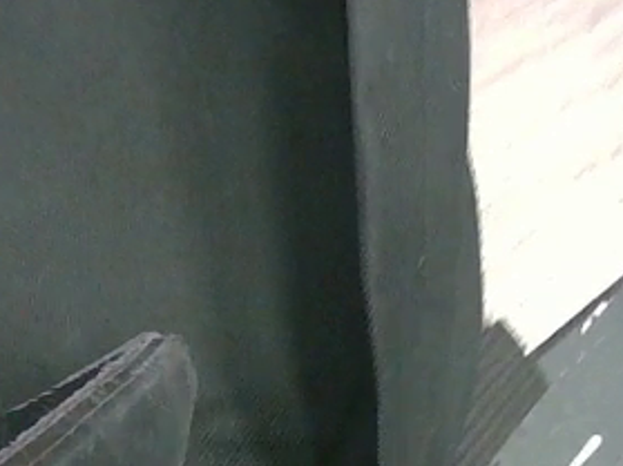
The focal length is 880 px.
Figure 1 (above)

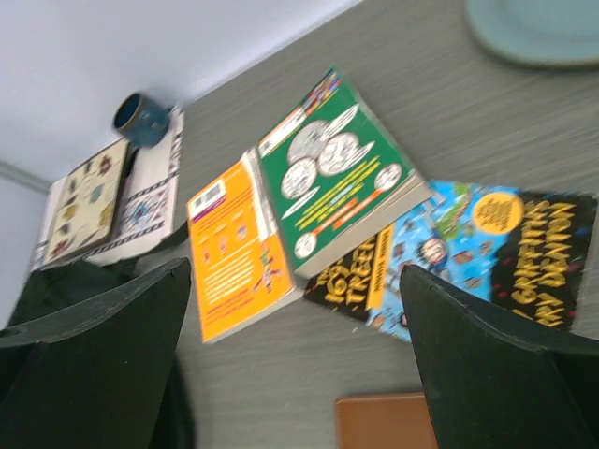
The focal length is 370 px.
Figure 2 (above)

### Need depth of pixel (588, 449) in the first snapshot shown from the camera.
23.3 cm

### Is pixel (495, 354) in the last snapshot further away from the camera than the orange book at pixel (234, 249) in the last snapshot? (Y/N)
N

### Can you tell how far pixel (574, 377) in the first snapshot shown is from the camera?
23.7 cm

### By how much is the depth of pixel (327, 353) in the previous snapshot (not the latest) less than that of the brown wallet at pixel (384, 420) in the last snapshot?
4.7 cm

